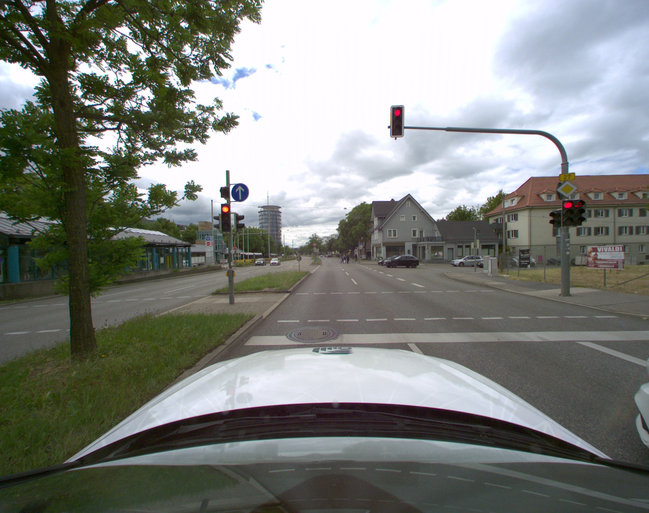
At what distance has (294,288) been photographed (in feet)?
35.2

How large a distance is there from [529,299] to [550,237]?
4305cm

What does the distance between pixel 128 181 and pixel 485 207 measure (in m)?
68.9

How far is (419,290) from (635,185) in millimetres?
59846

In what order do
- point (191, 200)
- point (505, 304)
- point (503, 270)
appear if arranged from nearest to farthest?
point (191, 200)
point (505, 304)
point (503, 270)

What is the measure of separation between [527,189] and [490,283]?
43.3 metres

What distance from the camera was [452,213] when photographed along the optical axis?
52710mm

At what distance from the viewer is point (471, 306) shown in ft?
23.5

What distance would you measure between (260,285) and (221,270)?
26178mm

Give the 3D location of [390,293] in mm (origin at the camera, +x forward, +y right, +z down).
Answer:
(9614, 2452, 1508)

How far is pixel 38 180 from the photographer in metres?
2.98

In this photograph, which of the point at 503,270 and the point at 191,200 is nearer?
the point at 191,200

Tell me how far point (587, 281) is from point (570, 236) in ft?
133

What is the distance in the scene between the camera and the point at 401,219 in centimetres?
4364

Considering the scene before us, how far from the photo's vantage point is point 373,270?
2459 centimetres

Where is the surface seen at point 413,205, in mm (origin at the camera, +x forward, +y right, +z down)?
(43524, 15155, -8822)

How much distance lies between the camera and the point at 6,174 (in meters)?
2.69

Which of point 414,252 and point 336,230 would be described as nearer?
point 414,252

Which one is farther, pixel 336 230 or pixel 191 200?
pixel 336 230

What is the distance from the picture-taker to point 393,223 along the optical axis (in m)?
43.6

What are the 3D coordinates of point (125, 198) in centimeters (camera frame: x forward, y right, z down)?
(405, -339, -93)

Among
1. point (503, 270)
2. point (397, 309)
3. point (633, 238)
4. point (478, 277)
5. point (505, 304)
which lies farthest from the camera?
point (633, 238)

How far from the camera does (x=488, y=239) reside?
39435 mm
